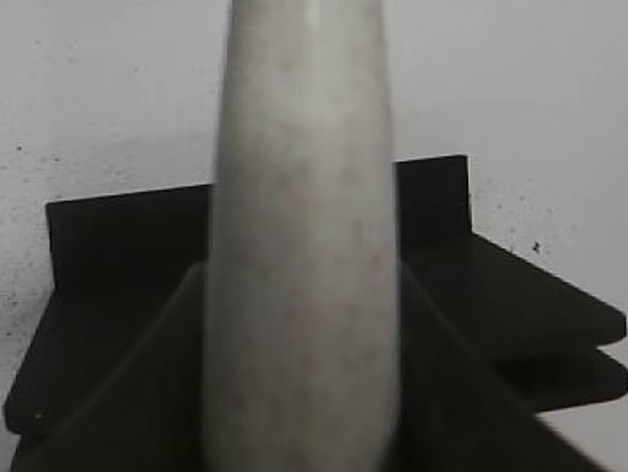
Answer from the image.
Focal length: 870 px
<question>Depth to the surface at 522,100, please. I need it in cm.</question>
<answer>Approximately 34.2cm</answer>
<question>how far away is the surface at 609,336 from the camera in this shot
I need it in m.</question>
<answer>Approximately 0.233m</answer>
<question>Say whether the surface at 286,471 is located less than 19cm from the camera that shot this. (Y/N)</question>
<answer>Y</answer>
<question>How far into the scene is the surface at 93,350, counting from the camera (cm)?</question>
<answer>Approximately 26.3cm</answer>
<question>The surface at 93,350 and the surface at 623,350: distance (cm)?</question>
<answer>Approximately 22.2cm</answer>
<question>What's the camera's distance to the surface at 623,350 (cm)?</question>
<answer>Approximately 37.1cm</answer>
